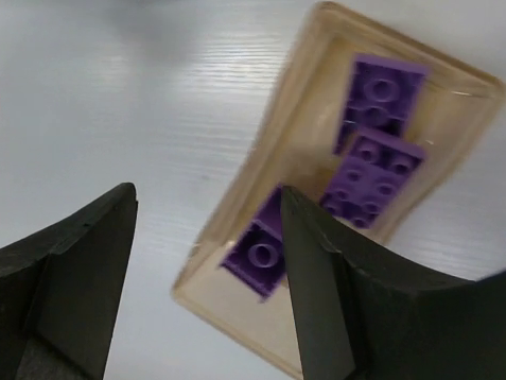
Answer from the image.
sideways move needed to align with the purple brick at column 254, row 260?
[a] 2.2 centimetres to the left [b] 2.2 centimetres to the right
b
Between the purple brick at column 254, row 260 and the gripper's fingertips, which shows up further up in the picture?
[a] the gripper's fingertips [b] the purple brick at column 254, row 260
a
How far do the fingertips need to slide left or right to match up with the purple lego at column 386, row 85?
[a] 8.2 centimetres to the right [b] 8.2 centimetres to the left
a
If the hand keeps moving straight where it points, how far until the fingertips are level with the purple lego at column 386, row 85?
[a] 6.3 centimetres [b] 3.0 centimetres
a
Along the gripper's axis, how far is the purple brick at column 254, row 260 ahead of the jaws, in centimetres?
0.8 centimetres
